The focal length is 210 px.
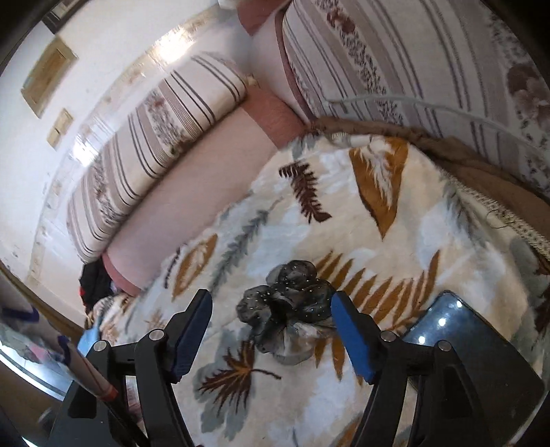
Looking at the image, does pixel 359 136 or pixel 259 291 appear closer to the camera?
pixel 259 291

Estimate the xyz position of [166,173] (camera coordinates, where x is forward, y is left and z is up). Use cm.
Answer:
(48.6, 27.3, 16.5)

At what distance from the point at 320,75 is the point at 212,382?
55.7 centimetres

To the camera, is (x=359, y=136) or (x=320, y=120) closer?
(x=359, y=136)

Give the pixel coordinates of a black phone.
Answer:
(478, 340)

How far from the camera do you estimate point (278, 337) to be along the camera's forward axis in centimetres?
17.8

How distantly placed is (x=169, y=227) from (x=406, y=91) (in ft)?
1.980

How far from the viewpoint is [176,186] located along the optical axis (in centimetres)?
50.0

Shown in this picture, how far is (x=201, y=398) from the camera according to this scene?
0.698 ft

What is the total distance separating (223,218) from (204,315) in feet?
1.300

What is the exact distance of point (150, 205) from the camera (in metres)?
0.508

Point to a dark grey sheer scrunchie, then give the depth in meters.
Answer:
(289, 306), 0.177 meters

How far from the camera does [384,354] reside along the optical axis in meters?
0.061

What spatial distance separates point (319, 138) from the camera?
413mm

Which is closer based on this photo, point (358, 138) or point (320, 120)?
point (358, 138)

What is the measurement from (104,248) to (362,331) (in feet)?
2.445

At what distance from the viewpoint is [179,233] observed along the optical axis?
21.63 inches

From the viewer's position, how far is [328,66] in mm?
286

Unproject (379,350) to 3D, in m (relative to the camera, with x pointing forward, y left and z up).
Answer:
(0.065, -0.041, -0.043)

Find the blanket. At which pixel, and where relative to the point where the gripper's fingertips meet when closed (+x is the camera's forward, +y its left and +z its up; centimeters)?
(309,213), offset (17.3, -5.5, 7.1)
